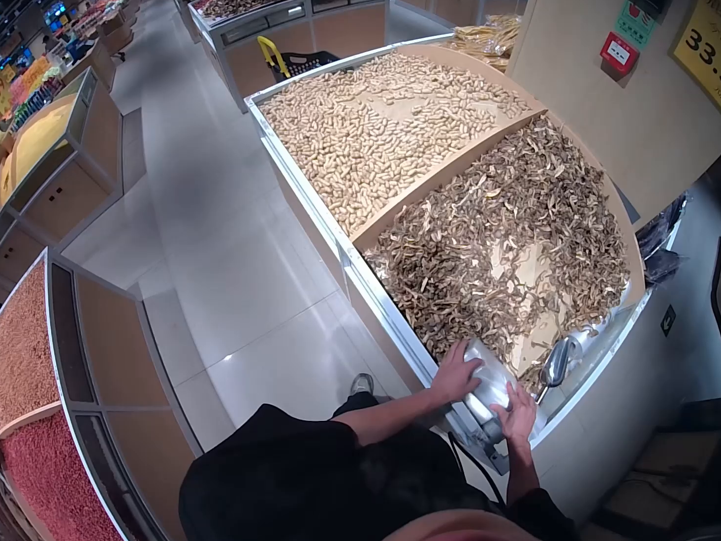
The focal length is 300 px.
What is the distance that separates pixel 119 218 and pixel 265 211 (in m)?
1.41

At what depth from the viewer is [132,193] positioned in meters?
2.01

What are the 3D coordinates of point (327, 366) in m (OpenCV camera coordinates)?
(-0.165, 0.491, 1.473)

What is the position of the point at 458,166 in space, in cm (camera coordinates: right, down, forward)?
(27.0, -28.2, 76.0)

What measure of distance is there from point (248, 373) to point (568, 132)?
1754mm

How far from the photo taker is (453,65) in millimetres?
935

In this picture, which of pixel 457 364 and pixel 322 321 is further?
pixel 322 321

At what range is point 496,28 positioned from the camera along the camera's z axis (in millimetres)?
1162

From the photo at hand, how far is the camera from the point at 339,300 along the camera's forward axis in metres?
1.59

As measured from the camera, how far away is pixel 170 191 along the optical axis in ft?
6.66

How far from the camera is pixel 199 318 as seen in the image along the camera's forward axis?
63.17 inches

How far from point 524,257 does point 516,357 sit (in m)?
0.27

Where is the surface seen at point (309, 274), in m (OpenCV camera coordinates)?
(-0.290, 0.025, 1.687)

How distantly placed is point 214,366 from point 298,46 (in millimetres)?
2424

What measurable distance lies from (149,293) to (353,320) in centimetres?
138.8

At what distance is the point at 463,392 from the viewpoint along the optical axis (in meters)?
0.57

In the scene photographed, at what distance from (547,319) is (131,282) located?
233.5 centimetres

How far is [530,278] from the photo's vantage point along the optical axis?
70.2cm

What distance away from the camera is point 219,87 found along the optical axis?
2624 millimetres
